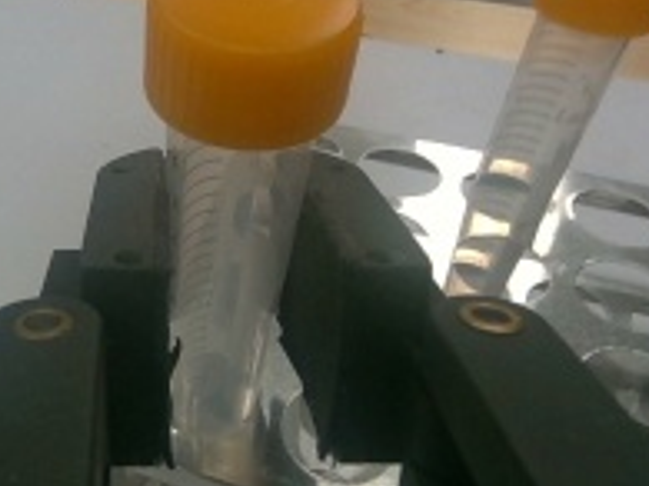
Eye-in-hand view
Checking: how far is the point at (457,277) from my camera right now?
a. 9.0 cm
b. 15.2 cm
b. 15.2 cm
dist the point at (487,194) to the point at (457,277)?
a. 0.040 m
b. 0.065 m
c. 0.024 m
c. 0.024 m
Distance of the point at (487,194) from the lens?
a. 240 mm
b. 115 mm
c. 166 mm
c. 166 mm
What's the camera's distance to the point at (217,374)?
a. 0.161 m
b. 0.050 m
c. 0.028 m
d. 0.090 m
d. 0.090 m
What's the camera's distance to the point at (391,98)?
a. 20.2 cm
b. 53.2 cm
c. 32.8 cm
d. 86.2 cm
c. 32.8 cm
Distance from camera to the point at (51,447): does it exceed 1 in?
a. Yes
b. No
a. Yes
